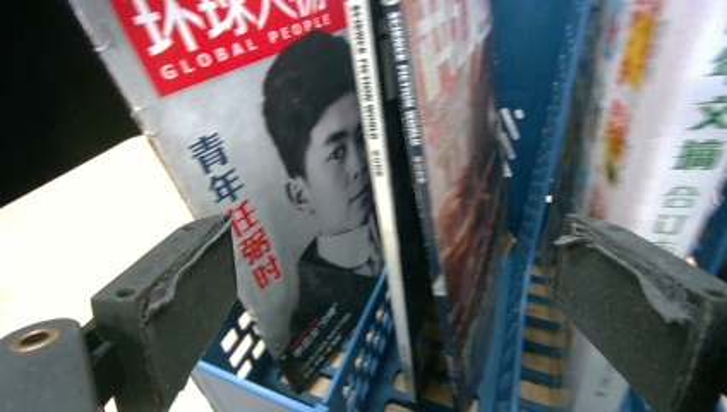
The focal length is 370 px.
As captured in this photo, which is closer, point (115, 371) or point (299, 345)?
point (115, 371)

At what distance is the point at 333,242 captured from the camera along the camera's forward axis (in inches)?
10.61

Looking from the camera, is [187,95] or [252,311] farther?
[252,311]

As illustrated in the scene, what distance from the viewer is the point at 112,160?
58.8cm

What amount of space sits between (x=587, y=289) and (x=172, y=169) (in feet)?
0.56

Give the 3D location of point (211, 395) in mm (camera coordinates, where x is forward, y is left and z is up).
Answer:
(214, 87, -110)

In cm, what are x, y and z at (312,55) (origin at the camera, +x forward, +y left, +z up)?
(23.5, 3.1, 9.5)

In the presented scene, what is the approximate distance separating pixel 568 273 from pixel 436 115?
0.267ft

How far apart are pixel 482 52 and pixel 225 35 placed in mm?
140

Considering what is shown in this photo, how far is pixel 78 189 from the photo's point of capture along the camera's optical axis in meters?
0.52

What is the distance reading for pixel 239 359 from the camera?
0.25m

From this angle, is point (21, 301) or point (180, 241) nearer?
point (180, 241)

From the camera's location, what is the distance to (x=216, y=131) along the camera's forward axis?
189 millimetres

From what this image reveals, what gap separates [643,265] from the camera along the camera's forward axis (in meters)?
0.07

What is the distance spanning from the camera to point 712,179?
9.9 centimetres

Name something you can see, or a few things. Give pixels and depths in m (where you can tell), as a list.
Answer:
- red title block [182,71]: 0.173 m
- blue rack [522,284]

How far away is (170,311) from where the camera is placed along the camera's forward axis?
0.221 ft

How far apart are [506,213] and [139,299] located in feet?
1.04
